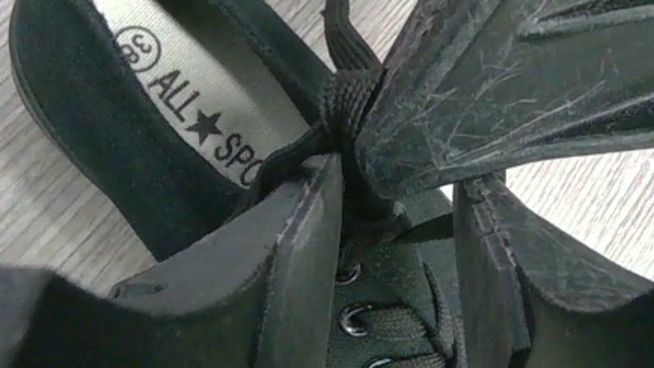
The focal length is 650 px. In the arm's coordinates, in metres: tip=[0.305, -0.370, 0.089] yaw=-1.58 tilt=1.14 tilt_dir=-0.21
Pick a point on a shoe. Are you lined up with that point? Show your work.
Shoe: pixel (186, 98)
Spot straight below the gripper: (391, 169)
Error right in the picture ≈ -0.040 m
Error up in the picture ≈ 0.027 m
Picture right, in the arm's axes = (cos(yaw), sin(yaw)) = (cos(-1.58), sin(-1.58)) = (-0.009, -1.000)
Picture up, in the arm's axes = (-sin(yaw), cos(yaw)) = (1.000, -0.009)
Move = error right · picture right + error up · picture up = -0.040 · (-0.009, -1.000) + 0.027 · (1.000, -0.009) = (0.027, 0.040) m
New position = tip + move = (0.305, -0.370) + (0.027, 0.040) = (0.332, -0.330) m
Length of the move = √(0.027² + 0.040²) = 0.048 m
Lined up (within 0.02 m)? 0.048 ≥ 0.02, so no
